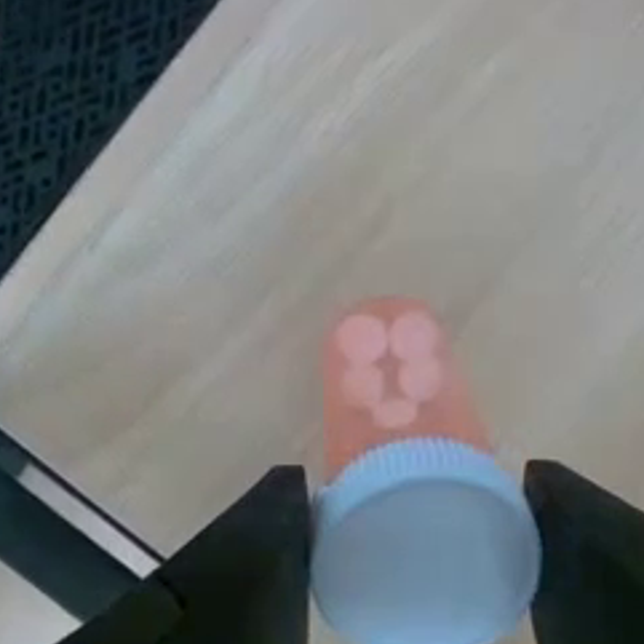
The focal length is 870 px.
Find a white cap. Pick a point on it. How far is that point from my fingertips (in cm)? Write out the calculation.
Where the fingertips would meet: pixel (412, 507), depth ≈ 11.0 cm
White cap: pixel (426, 557), depth ≈ 9.3 cm
Forward = object depth - fingertip depth = 9.3 - 11.0 = -1.7 cm
Right of the fingertips ≈ 0.0 cm
Down from the fingertips ≈ 0.3 cm
Distance = √(forward² + right² + down²) = √((-1.7)² + 0.0² + 0.3²) = 1.7 cm
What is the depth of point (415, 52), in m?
0.15
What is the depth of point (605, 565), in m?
0.08
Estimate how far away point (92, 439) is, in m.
0.16
